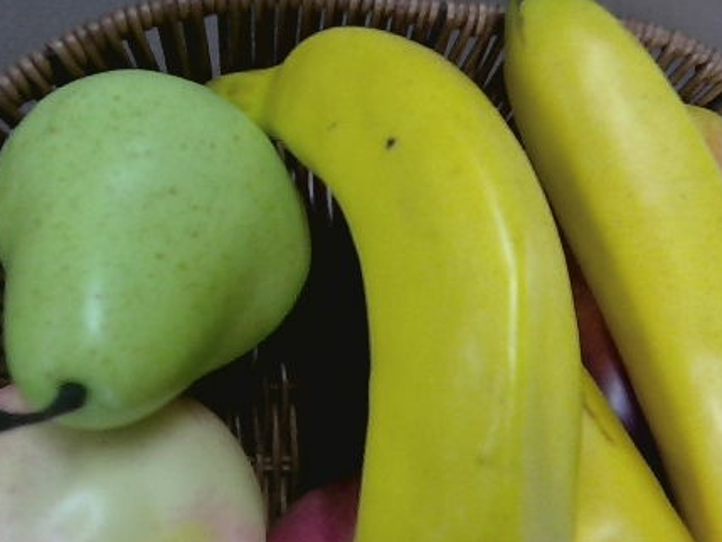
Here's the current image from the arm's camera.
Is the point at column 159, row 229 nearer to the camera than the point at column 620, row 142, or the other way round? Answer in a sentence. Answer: Of the point at column 620, row 142 and the point at column 159, row 229, the shallower in depth is the point at column 159, row 229.
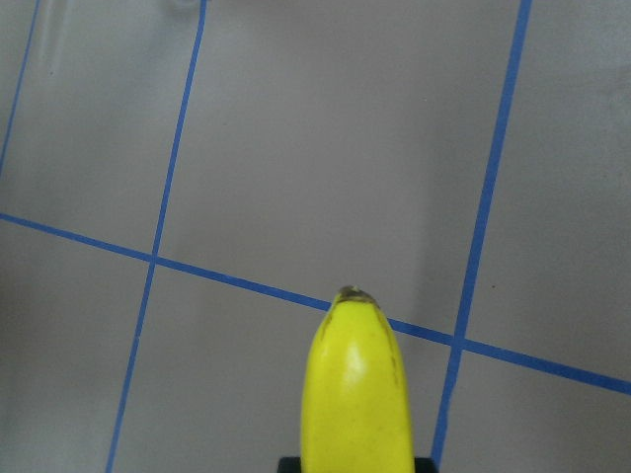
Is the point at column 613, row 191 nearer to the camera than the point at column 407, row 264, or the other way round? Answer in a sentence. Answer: Of the point at column 407, row 264 and the point at column 613, row 191, the shallower in depth is the point at column 613, row 191.
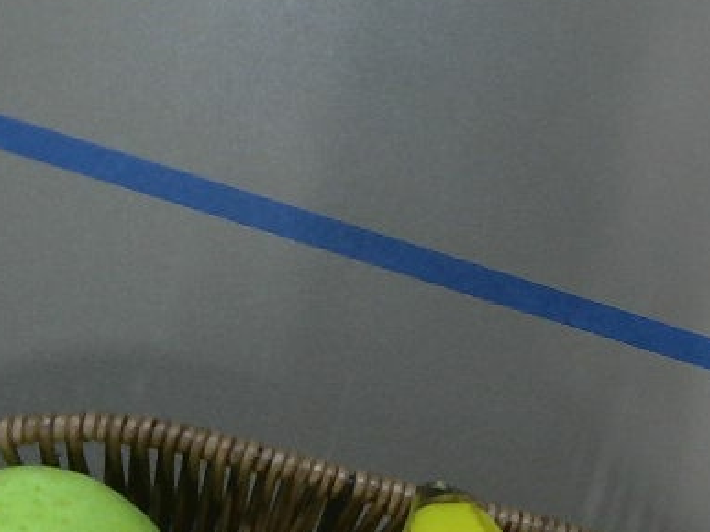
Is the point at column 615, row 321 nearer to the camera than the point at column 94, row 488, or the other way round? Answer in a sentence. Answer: Of the point at column 94, row 488 and the point at column 615, row 321, the shallower in depth is the point at column 94, row 488.
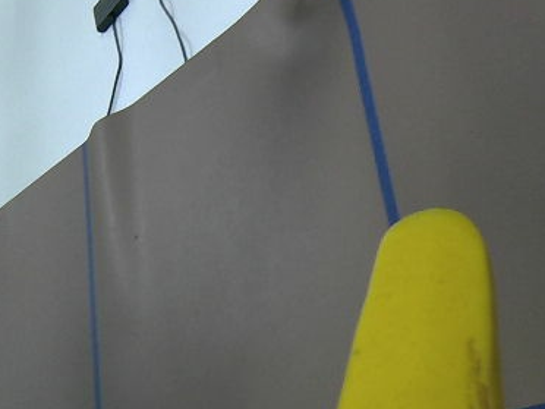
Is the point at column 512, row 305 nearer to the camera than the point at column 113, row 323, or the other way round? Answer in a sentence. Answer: Of the point at column 113, row 323 and the point at column 512, row 305, the shallower in depth is the point at column 512, row 305.
